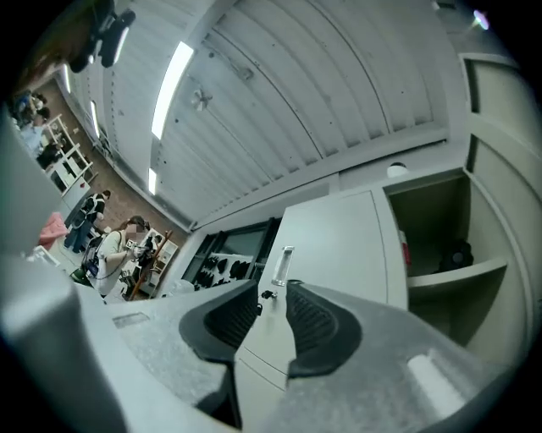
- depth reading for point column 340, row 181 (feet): 3.5
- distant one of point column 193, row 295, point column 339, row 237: point column 339, row 237
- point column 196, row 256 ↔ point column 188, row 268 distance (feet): 1.4
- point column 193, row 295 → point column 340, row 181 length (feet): 4.2
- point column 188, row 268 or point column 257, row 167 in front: point column 257, row 167
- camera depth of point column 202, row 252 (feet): 10.6
